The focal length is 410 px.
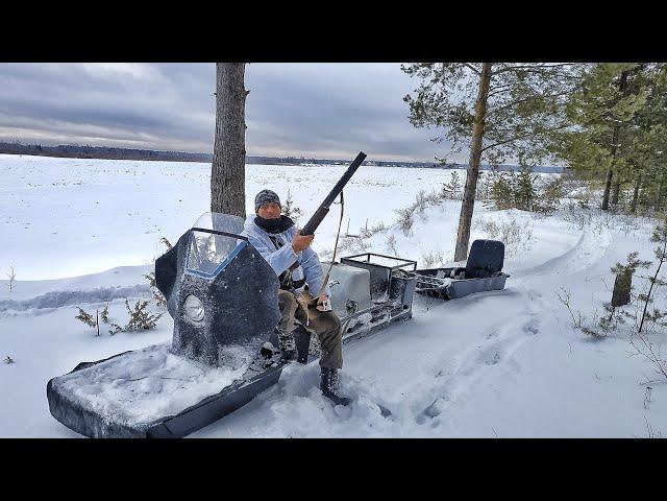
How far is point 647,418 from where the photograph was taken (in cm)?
345

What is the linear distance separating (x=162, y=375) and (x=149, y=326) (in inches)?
83.1

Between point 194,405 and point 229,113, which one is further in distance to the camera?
point 229,113

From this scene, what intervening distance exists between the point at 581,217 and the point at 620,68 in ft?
22.5

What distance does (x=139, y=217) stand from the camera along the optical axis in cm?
1742

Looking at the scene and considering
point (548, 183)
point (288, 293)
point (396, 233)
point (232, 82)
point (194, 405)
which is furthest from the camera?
point (548, 183)

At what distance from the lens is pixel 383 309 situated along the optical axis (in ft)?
17.5

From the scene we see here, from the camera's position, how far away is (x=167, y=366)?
3.45 meters

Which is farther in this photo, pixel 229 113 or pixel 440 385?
pixel 229 113

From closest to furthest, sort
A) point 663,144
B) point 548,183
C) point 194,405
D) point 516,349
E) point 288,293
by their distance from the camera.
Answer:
1. point 194,405
2. point 288,293
3. point 516,349
4. point 663,144
5. point 548,183

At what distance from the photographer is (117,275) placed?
7.14m

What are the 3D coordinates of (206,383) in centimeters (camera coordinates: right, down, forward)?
(-100, 105, 326)

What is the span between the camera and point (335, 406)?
11.9 feet

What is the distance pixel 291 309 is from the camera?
3.85m

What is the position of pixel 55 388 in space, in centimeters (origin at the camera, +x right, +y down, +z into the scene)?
(-204, 101, 302)

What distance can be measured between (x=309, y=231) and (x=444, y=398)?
1991mm

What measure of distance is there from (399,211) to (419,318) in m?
12.2

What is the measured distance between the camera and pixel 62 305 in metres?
5.80

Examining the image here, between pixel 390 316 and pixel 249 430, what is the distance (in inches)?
107

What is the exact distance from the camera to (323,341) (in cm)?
388

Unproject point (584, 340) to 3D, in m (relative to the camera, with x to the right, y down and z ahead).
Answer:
(3.15, 1.13, 5.18)

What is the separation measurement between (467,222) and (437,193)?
19.0 metres

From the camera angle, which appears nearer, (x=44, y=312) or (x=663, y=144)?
(x=44, y=312)
